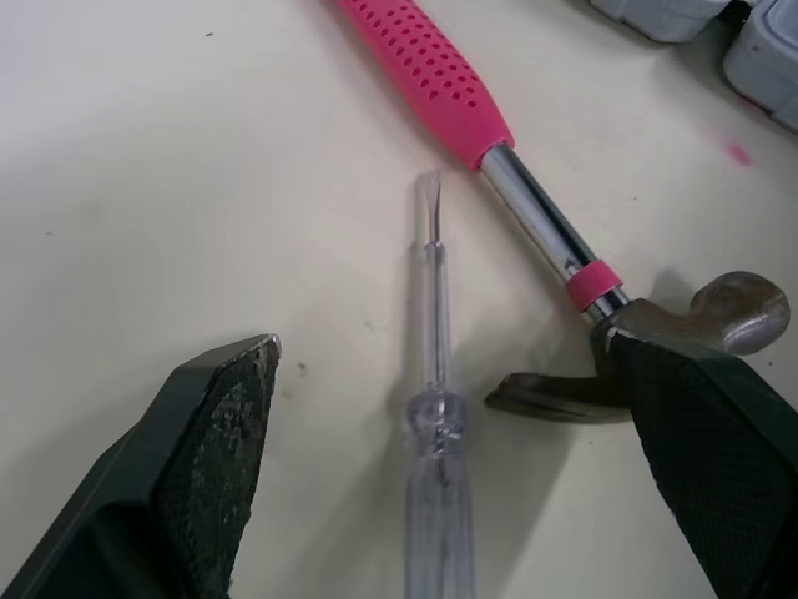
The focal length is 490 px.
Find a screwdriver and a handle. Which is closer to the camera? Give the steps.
Screwdriver: at (439, 558), depth ≈ 8.9 cm
Handle: at (439, 84), depth ≈ 13.2 cm
Compare the depths: 8.9 < 13.2
Closer to the camera: screwdriver
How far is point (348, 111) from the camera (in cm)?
14.1
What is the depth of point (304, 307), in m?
0.112
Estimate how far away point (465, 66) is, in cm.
13.8
